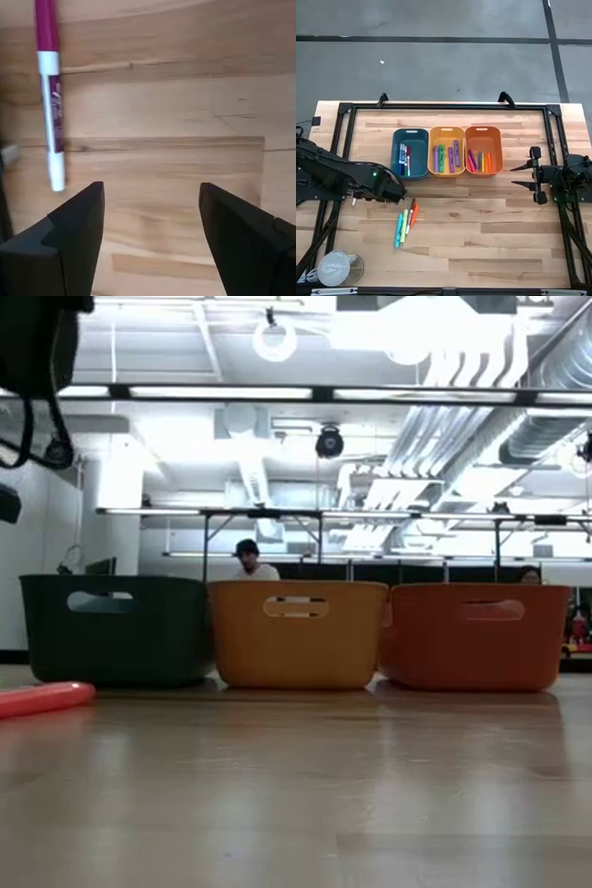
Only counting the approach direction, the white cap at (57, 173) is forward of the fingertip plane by 2.6 inches.
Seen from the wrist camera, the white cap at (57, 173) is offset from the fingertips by 2.4 inches left.
